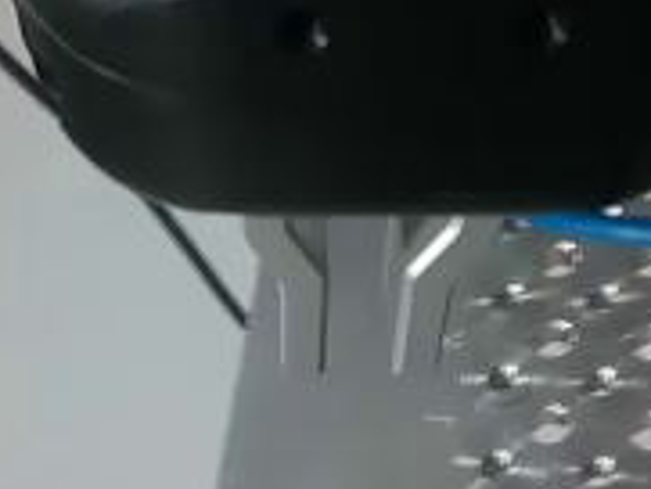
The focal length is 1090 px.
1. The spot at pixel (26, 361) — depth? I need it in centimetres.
110.5 cm
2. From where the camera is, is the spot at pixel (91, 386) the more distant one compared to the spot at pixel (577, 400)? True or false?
true
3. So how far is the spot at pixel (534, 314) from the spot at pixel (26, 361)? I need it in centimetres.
93.6 cm
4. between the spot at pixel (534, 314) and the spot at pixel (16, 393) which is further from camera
the spot at pixel (16, 393)
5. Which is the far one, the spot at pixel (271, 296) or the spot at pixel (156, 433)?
the spot at pixel (156, 433)
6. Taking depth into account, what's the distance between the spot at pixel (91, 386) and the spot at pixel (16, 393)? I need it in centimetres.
8.5 cm
